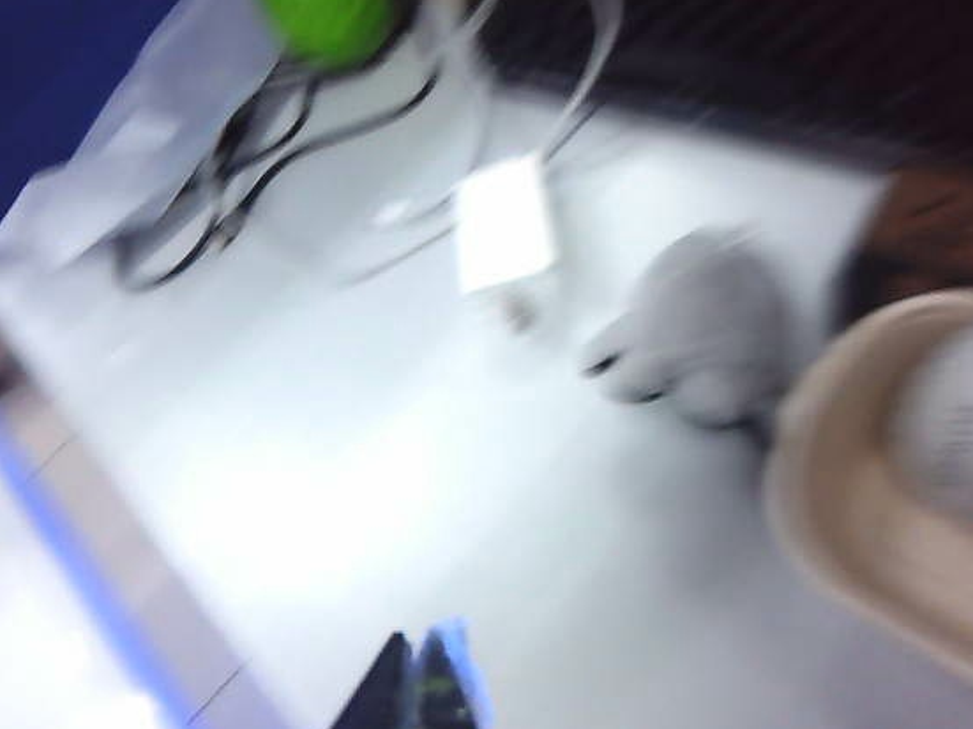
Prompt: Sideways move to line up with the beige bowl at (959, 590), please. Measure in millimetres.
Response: Right by 161 millimetres.

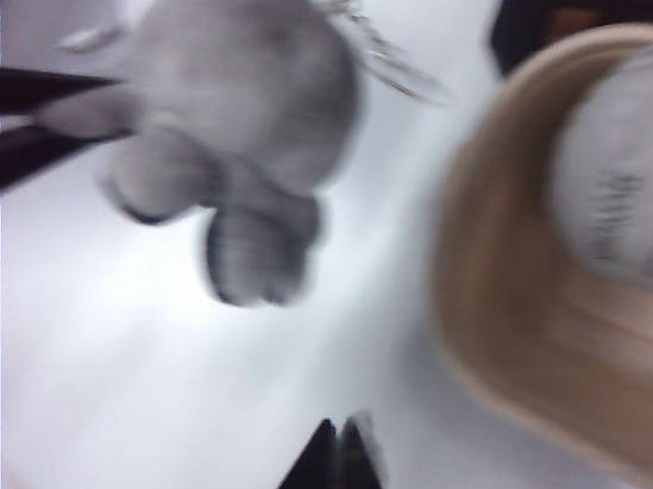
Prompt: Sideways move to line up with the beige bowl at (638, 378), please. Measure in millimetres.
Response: Right by 89 millimetres.

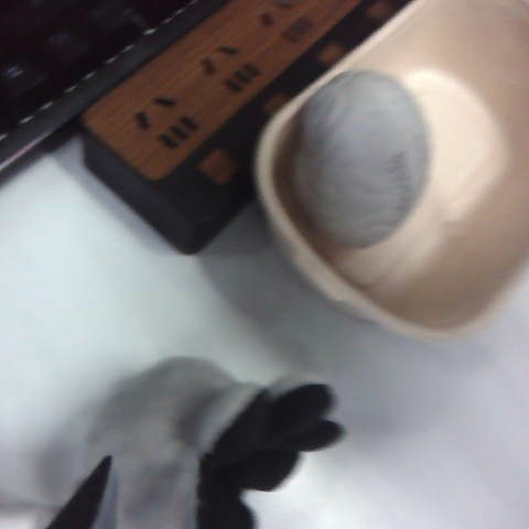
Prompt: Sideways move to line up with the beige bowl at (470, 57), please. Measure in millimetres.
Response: Right by 150 millimetres.

